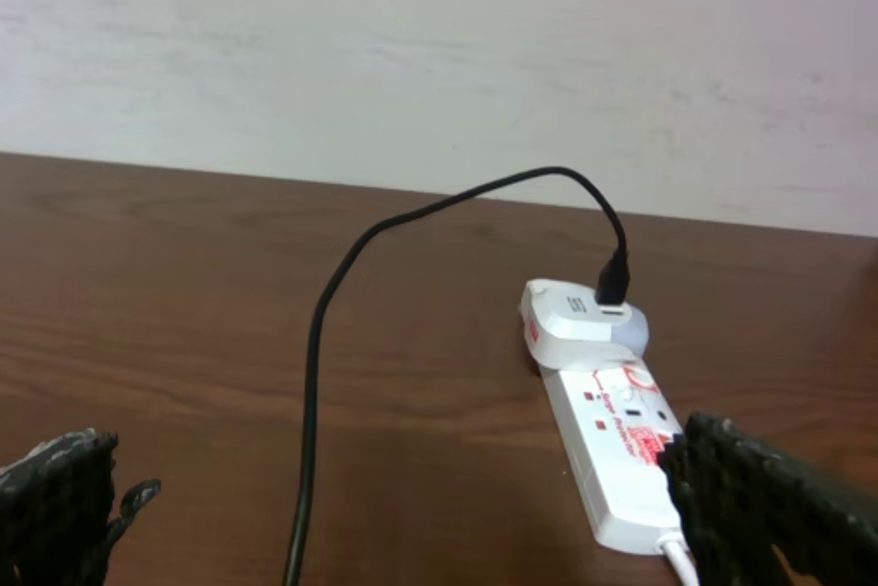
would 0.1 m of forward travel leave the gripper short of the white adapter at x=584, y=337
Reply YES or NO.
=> YES
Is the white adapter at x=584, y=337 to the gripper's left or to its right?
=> right
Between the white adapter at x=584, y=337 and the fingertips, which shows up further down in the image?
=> the fingertips
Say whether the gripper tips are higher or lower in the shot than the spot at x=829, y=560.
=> higher
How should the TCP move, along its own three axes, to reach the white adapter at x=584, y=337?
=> right by 0.120 m, down by 0.100 m, forward by 0.211 m
